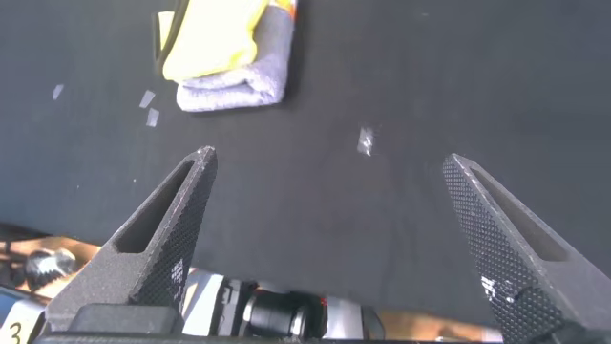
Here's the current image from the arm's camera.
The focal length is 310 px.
Camera-to-grey towel at (239,86) range? [cm] Leave out the unit.
Answer: 39.8
does the yellow towel at (212,40) sit further than 15 centimetres away from the lens
Answer: yes
distance camera the surface at (415,247)
[cm] Leave out the unit.
Answer: 31.9
